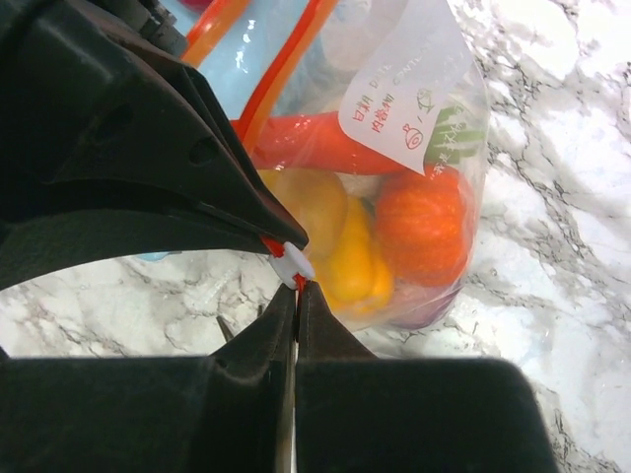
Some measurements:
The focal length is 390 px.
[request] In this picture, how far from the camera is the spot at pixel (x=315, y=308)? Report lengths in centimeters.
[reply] 11.2
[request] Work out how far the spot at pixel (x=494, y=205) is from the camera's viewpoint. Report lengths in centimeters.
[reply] 34.5
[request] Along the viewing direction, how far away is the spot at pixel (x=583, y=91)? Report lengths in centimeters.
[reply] 33.9
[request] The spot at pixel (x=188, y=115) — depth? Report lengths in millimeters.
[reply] 79
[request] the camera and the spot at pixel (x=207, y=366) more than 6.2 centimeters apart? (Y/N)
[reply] N
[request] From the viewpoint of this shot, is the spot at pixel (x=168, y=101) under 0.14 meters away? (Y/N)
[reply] Y
